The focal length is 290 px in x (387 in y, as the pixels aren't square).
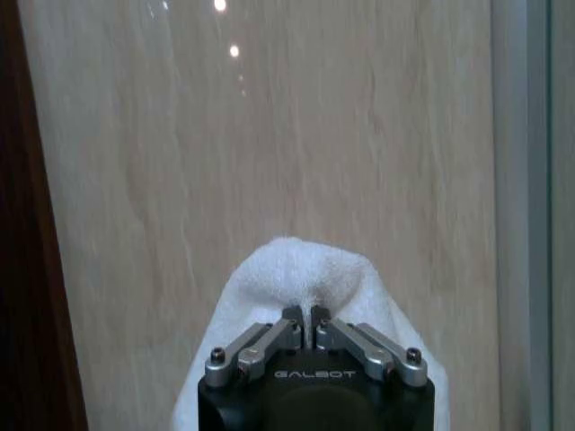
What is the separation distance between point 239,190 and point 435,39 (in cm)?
19.9

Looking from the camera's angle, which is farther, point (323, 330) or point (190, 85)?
point (190, 85)

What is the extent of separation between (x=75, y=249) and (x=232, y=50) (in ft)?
0.617

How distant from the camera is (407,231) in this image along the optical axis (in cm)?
26.8

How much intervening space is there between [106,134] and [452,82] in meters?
0.304

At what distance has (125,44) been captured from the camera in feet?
0.803

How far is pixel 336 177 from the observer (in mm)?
261

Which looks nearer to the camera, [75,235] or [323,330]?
[323,330]

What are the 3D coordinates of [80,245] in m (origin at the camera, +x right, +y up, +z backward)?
(-0.184, -0.016, -0.253)

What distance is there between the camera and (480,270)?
0.272 m

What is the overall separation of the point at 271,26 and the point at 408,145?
14.3 centimetres

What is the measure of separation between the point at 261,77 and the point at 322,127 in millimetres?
62

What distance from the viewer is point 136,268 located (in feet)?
0.845

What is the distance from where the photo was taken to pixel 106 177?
0.824 ft

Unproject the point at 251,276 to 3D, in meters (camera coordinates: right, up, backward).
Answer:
(-0.028, -0.029, -0.208)

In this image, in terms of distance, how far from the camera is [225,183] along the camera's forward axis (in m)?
0.257

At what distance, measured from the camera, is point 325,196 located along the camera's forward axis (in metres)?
0.262

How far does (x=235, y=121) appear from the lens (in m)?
0.253

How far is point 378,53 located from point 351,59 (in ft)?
0.079

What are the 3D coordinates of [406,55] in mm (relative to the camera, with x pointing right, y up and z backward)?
(101, 109, -256)
